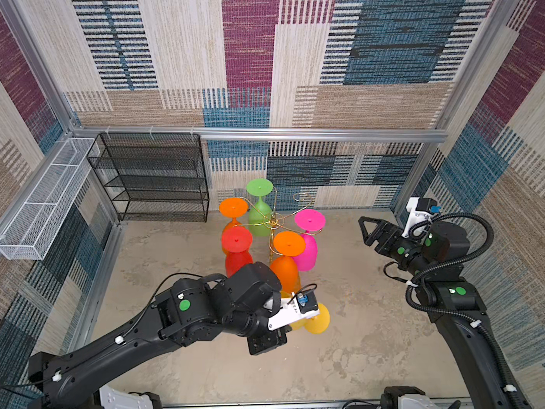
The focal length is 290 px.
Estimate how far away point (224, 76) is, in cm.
84.9
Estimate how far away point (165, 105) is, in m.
0.909
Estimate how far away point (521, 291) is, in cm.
71.3
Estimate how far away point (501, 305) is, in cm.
77.4
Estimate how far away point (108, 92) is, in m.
0.874
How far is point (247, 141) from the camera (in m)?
1.033
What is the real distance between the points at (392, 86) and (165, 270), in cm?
94.7
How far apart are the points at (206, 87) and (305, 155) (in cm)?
41.9
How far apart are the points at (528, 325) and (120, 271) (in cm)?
117.9
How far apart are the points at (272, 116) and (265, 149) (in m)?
0.124
